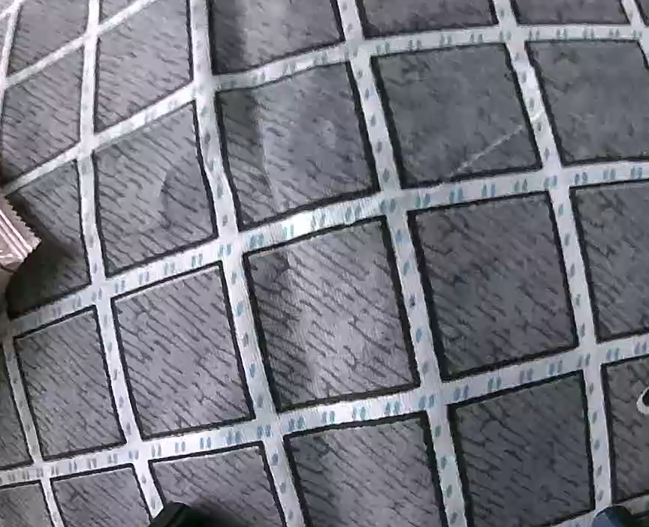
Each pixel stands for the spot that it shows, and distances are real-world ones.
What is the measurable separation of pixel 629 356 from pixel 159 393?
4.47 inches

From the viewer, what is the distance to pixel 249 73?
111mm

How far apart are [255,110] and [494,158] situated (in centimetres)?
5.8

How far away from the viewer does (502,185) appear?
9.6 cm

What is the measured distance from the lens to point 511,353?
0.306 feet

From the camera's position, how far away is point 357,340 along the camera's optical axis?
10.0 cm

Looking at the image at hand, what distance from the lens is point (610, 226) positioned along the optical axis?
0.298ft

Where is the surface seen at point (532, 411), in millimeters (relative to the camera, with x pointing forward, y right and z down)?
(91, 46, 31)

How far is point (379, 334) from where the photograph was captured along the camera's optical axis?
9.9 cm

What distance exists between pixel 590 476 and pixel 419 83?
0.101 meters

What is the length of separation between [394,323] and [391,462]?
0.102 feet

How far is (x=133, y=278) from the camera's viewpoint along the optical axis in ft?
0.370

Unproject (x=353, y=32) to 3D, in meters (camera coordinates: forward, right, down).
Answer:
(0.105, 0.005, -0.058)

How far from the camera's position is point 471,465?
0.304 feet

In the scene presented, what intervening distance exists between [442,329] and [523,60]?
68mm

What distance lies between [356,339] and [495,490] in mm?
47

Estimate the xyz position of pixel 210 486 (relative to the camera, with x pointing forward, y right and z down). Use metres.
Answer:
(0.104, -0.030, 0.054)

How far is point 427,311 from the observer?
0.097 m
